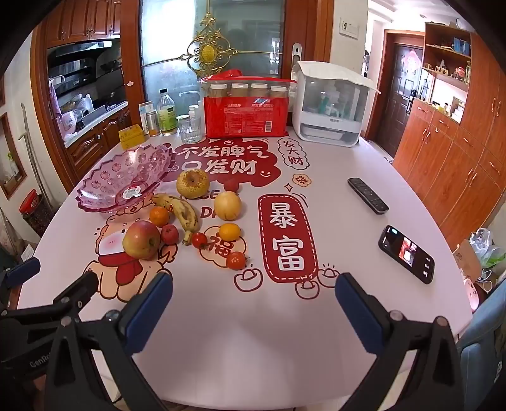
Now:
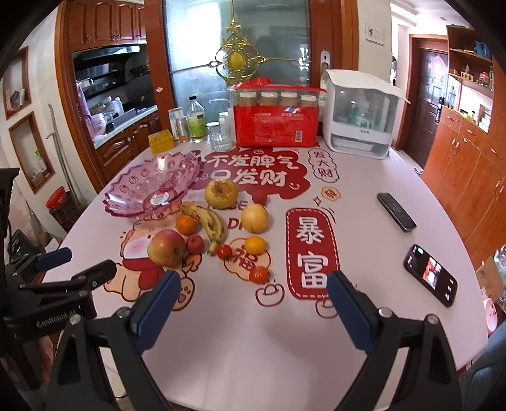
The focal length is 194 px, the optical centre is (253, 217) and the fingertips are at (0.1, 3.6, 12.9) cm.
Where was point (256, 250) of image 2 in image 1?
[231, 236]
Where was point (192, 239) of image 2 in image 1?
[167, 229]
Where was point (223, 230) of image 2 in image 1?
[197, 218]
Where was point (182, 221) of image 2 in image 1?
[155, 212]
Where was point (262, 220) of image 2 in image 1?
[236, 207]
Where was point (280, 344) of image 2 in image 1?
[263, 329]
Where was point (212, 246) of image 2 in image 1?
[187, 235]
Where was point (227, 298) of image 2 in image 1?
[206, 286]
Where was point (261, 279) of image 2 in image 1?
[238, 264]
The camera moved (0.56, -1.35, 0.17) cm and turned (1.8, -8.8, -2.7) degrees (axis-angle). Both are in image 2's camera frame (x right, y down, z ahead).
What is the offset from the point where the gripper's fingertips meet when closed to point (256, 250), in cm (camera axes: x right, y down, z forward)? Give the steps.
Same point in image 1: (231, 236)
Lens distortion: small
Without the rotation = (231, 236) rotated by (-1.8, 8.8, 2.7) degrees = (260, 242)
Parallax in y = 242 - 250 = -8 px, too small to triangulate
Depth: about 32.0 cm
Right of the camera = (x - centre x) * depth / focal length = (256 - 253) * 32.0 / 194 = 0.5 cm
Down from the camera = (y - centre y) * depth / focal length = (250 - 217) * 32.0 / 194 = 5.4 cm
From the fingertips = (right, down, depth) - fingertips = (0.5, 5.4, 32.0) - (0.1, 3.6, 12.9) = (0.4, 1.8, 19.1) cm
Between the fingers? no
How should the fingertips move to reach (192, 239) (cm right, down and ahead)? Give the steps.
Same point in image 1: (167, 229)
Lens distortion: small
Without the rotation = (167, 229) rotated by (-1.8, 8.8, 2.7) degrees = (200, 231)
Parallax in x = 200 - 192 = 8 px, too small to triangulate
Depth: about 32.7 cm
Right of the camera: about -10.7 cm
Down from the camera: about 3.8 cm
From the fingertips = (right, down, depth) - fingertips = (-10.7, 3.8, 32.7) - (0.1, 3.6, 12.9) = (-10.8, 0.2, 19.8) cm
Between the fingers? no
